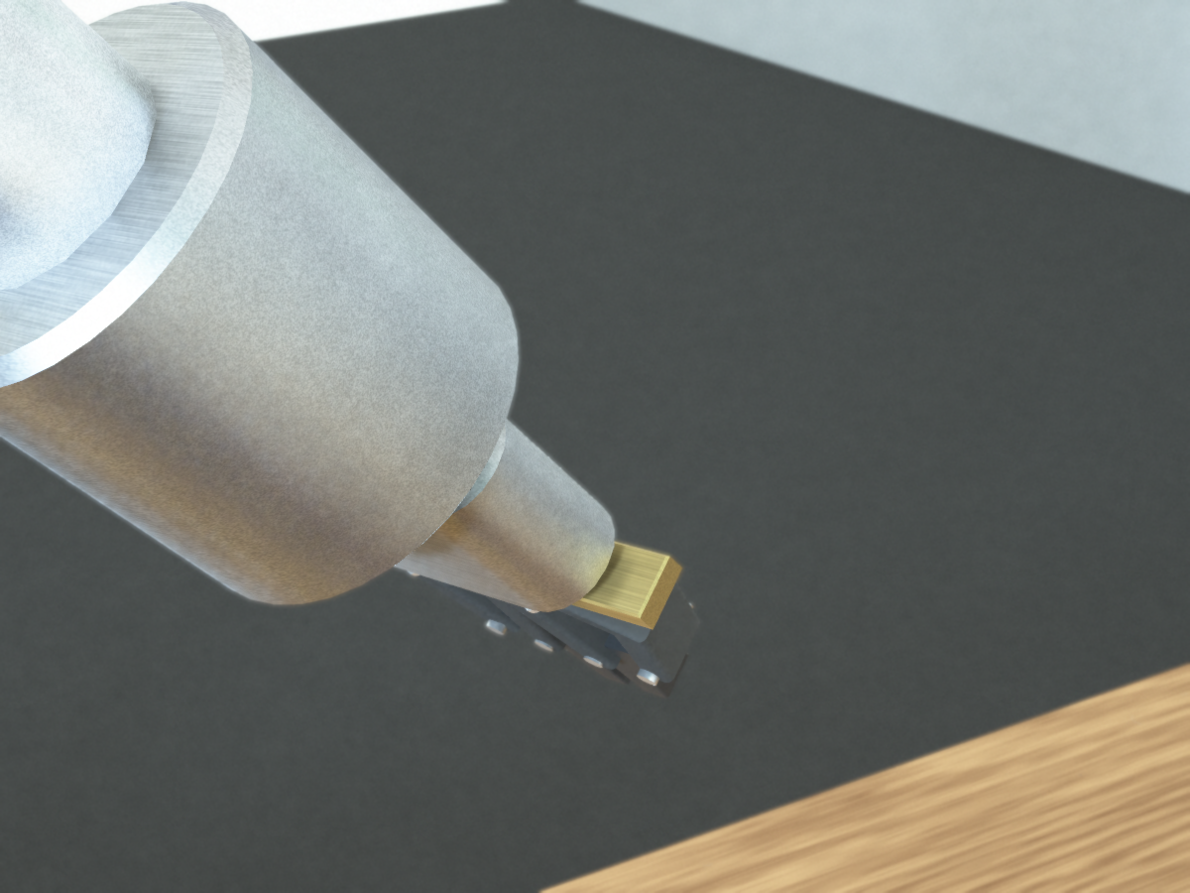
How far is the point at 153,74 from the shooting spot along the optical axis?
28.1cm

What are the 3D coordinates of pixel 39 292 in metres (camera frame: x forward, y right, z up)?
(0.266, -0.081, 0.023)

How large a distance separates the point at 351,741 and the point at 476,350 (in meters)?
1.926

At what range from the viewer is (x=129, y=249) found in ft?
0.850

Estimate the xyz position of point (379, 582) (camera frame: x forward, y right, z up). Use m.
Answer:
(2.469, -0.292, -0.185)

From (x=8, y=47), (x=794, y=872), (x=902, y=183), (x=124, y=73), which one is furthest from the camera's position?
(x=902, y=183)

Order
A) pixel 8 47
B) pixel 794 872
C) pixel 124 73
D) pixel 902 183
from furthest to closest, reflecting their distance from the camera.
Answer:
pixel 902 183 > pixel 794 872 > pixel 124 73 > pixel 8 47

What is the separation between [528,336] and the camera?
122.13 inches

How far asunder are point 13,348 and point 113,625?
2.218 metres

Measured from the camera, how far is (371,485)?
0.973 ft

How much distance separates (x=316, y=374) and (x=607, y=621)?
0.325 feet

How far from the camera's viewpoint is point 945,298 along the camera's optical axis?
3197 mm

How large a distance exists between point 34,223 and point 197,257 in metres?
0.024

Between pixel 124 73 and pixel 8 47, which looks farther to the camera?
pixel 124 73

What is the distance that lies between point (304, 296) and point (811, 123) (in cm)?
379.0

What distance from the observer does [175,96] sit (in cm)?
27.4

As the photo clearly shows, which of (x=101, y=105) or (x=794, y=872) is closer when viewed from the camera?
(x=101, y=105)

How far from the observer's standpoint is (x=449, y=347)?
301 mm

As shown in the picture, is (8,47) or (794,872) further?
(794,872)

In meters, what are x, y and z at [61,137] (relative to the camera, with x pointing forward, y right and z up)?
(0.258, -0.076, 0.044)

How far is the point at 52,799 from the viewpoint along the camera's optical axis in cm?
210.1

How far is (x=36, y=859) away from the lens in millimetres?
2014

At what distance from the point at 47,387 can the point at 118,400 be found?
10mm
